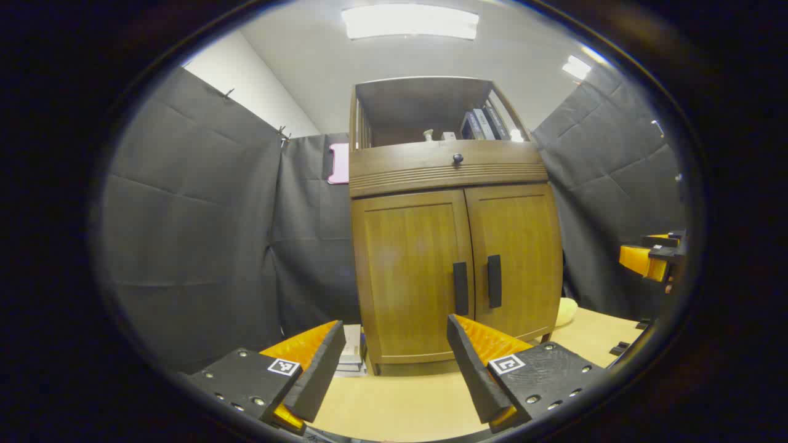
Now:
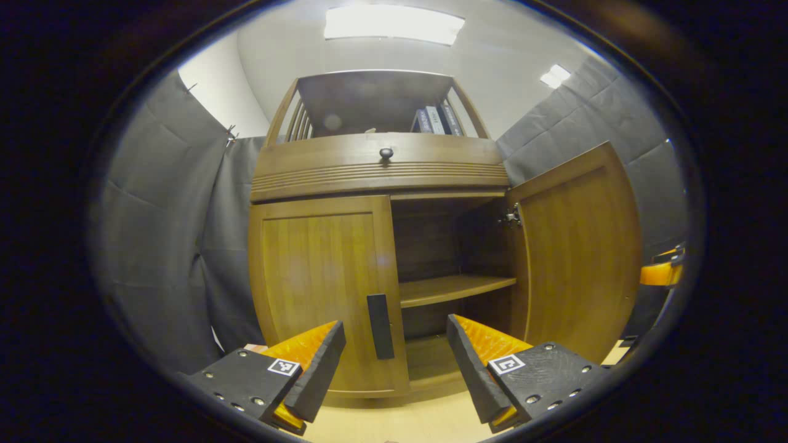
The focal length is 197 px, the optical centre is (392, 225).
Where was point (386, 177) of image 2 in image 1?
[460, 176]
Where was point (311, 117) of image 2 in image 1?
[370, 119]
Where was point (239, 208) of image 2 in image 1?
[306, 202]
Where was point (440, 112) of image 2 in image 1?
[486, 114]
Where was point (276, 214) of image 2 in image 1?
[376, 207]
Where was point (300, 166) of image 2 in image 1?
[389, 168]
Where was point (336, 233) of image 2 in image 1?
[427, 220]
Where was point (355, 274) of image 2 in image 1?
[442, 250]
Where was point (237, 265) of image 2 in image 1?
[307, 256]
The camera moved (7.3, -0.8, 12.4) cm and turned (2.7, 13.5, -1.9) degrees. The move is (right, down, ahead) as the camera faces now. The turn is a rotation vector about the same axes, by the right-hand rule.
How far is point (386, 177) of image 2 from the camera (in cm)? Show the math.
In image 1: (460, 176)
Lens distortion: too large to triangulate
Estimated depth ≈ 37.3 cm
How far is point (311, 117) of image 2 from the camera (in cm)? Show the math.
In image 1: (370, 119)
Lens distortion: too large to triangulate
Estimated depth ≈ 75.2 cm
